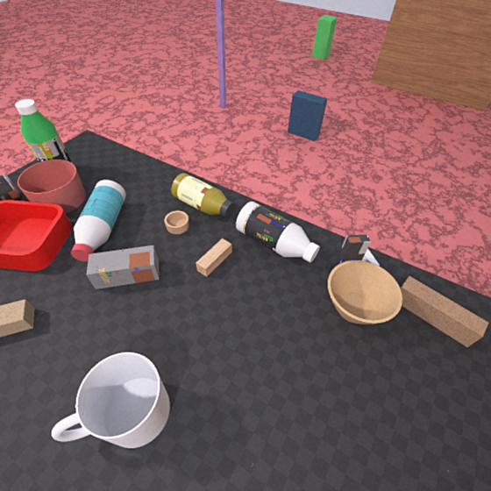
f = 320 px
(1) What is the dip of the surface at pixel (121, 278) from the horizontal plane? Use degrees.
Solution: Around 90°.
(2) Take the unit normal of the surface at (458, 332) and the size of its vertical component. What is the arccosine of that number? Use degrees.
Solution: Around 90°.
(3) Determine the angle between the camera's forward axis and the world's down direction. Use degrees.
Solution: Around 40°.
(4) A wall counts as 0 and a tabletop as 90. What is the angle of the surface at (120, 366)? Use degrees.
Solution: Around 2°.
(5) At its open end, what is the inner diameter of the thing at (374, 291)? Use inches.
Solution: Around 4 inches.
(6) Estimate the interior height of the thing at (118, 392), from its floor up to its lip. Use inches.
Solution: Around 3 inches.
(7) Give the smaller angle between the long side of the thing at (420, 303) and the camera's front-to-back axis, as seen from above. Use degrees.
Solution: Around 50°.
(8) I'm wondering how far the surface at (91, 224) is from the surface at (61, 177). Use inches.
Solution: Around 8 inches.
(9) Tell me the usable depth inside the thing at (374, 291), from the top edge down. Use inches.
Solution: Around 2 inches.
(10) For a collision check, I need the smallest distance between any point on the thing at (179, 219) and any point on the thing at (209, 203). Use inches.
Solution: Around 1 inch.
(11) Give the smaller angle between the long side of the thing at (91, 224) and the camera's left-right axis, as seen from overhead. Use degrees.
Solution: Around 88°.
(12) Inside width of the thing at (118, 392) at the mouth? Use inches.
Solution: Around 3 inches.
